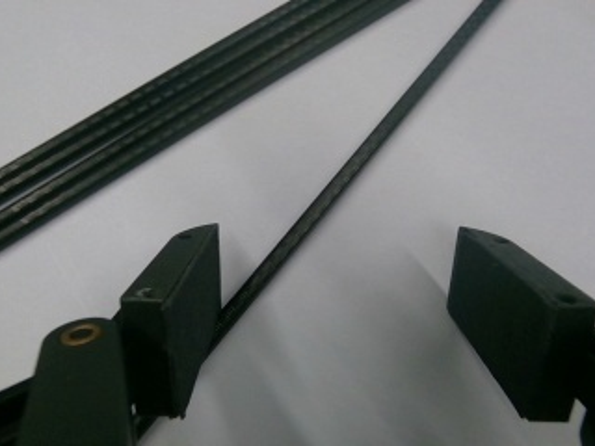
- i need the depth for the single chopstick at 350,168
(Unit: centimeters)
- Maybe 12.5 cm.
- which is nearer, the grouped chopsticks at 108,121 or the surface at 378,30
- The grouped chopsticks at 108,121 is nearer.
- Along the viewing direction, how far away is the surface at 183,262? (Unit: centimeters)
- Somewhere near 7.5 cm.
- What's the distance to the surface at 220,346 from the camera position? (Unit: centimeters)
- That's 9.5 cm.
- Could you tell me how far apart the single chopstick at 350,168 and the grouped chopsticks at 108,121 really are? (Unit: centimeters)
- Somewhere around 7.8 cm.
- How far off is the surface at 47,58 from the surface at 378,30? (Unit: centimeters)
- It comes to 12.1 cm.
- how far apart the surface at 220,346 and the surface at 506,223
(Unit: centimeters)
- Roughly 8.7 cm.
